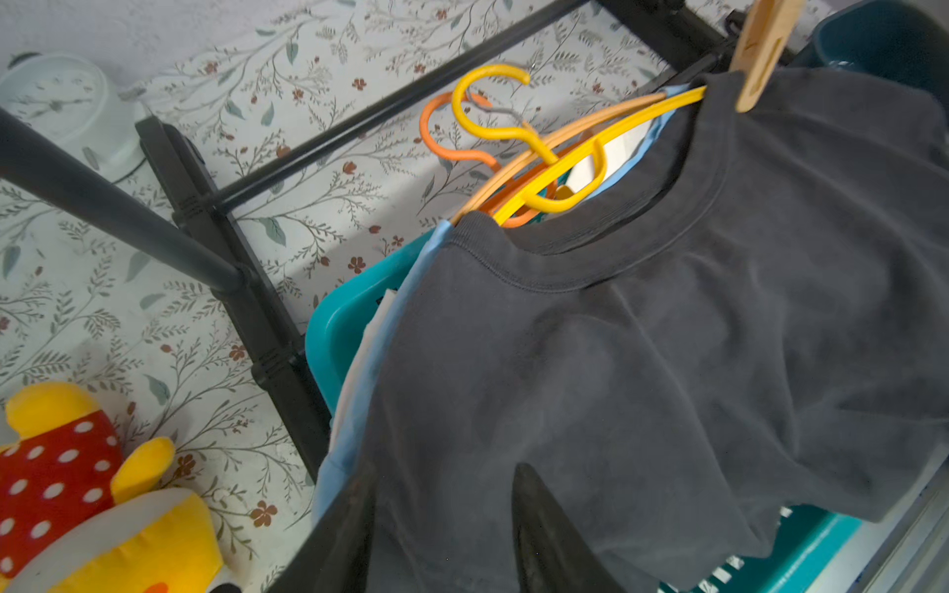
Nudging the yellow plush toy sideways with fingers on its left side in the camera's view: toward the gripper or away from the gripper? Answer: toward the gripper
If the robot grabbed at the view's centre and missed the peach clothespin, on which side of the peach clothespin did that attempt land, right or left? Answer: left
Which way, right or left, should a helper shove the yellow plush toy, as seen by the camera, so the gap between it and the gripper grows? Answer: left
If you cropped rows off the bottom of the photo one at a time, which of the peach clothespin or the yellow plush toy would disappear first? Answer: the yellow plush toy
